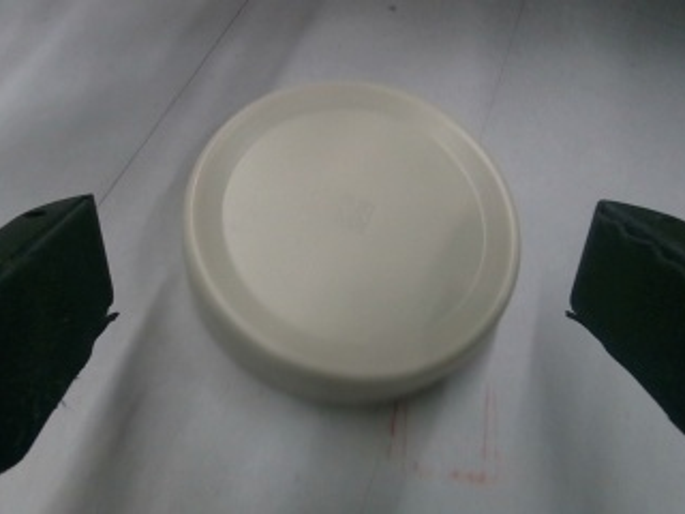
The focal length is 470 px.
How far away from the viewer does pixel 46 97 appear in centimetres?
13.5

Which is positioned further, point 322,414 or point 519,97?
point 519,97

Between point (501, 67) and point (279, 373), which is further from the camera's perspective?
point (501, 67)

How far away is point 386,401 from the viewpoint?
114 mm

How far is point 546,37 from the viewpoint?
18.2 centimetres

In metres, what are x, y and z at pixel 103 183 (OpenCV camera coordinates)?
(-0.068, -0.021, 0.127)

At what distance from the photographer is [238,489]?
0.335ft

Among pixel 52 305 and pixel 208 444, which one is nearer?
pixel 52 305

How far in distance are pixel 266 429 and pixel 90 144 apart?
0.312 feet

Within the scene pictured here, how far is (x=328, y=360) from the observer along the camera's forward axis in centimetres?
9.9

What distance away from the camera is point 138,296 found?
116 mm

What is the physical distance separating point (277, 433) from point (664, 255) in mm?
84

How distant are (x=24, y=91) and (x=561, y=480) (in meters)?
0.18

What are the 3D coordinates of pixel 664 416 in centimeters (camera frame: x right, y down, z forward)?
(8.4, 4.2, 12.7)

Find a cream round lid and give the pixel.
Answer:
[352, 238]

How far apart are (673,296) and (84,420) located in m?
0.12

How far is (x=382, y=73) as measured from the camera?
16.0 centimetres

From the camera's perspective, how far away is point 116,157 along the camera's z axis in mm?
131
